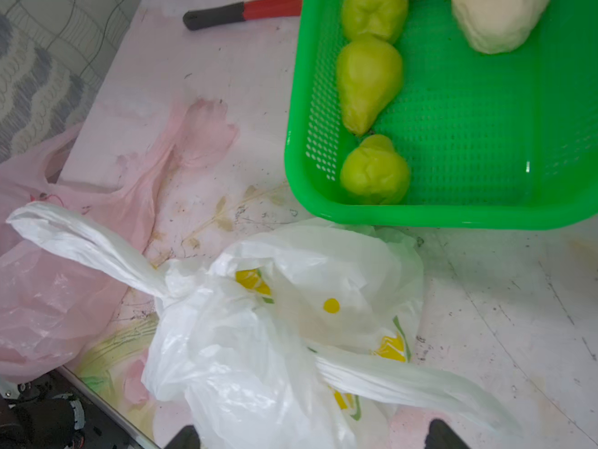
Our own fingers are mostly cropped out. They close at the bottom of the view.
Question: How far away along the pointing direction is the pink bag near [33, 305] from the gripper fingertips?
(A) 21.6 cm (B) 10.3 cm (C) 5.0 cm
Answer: A

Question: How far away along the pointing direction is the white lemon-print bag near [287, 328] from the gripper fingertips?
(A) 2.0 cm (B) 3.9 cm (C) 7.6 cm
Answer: C

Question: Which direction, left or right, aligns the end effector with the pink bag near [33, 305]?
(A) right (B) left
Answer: B

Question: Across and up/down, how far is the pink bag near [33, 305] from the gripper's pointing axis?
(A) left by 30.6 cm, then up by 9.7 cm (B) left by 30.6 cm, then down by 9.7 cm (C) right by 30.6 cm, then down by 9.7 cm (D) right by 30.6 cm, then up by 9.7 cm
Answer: B

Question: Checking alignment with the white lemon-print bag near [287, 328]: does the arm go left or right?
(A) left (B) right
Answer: A

